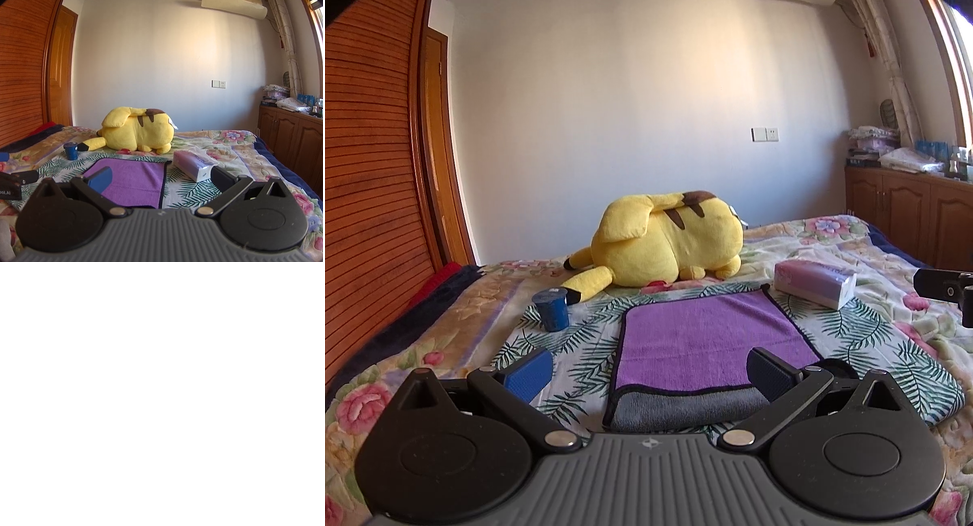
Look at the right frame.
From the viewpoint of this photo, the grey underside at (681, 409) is 30.6 cm away.
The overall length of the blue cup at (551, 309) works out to 7.9 cm.
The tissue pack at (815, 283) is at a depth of 50.2 cm.
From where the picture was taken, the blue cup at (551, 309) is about 51.8 cm away.
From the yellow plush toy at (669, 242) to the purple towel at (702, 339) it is 32.8 cm.
